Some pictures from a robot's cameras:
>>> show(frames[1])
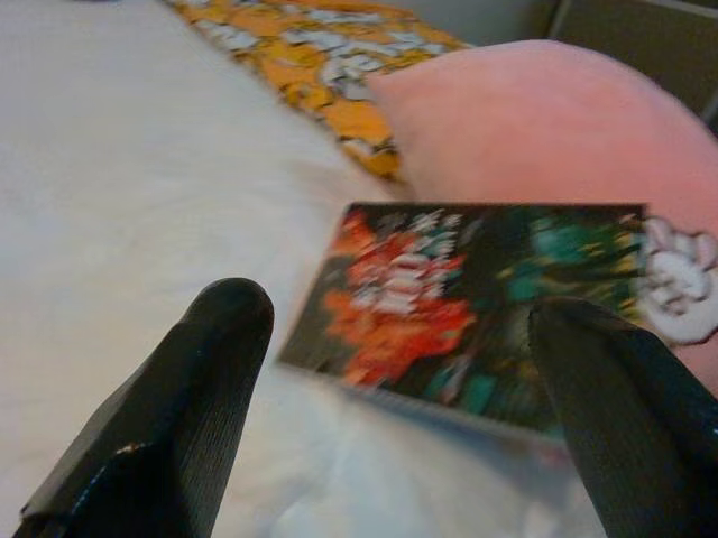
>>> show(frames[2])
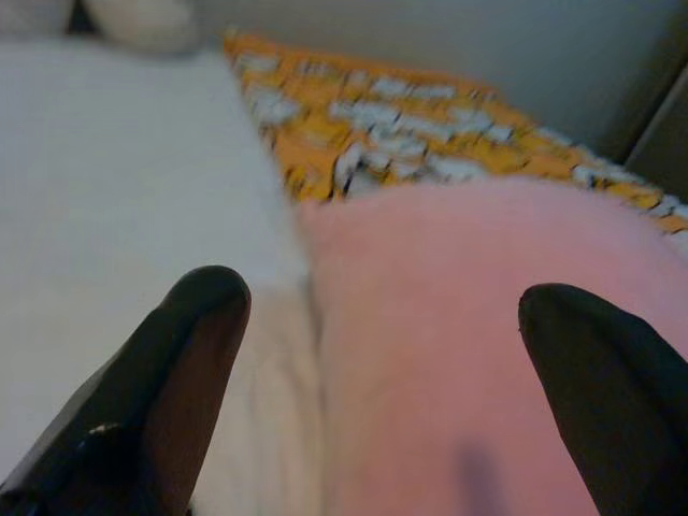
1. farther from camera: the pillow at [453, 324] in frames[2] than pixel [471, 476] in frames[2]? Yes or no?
yes
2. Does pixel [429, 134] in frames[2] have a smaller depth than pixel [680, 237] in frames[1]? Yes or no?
no
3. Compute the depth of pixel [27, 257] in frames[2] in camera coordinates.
36.3 cm
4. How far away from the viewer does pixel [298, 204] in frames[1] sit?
44.0 cm
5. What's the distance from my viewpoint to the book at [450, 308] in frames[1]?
28.6 cm
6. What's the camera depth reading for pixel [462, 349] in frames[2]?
20.1 cm
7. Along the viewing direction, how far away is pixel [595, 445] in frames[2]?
7.7 cm
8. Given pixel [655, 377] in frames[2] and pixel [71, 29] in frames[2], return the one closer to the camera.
pixel [655, 377] in frames[2]
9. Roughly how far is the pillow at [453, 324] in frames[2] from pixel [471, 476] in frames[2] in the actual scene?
6.9 cm
